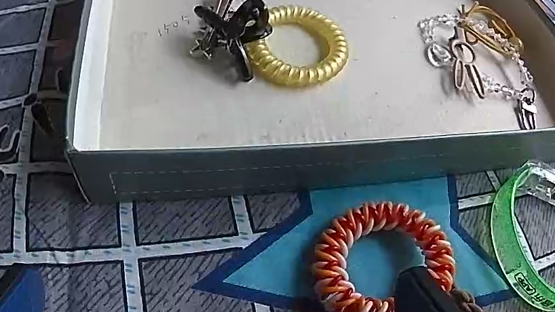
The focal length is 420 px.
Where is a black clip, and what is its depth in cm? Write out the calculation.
Pixel: (247, 24)
Endpoints: (210, 49), (268, 23)
Size in the image = √((268 - 210)² + (49 - 23)²) = 64 px
True size ≈ 3.0 cm
Depth = focal length × true size / size in the image = 420 × 3.0 / 64 = 19.7 cm
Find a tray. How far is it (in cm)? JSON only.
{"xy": [161, 122], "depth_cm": 17.8}
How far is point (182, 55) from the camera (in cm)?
20.1
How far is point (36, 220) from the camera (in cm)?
14.9
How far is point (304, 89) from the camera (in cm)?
19.2
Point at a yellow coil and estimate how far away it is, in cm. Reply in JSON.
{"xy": [266, 64], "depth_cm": 19.0}
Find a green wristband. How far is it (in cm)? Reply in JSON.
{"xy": [553, 186], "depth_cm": 16.1}
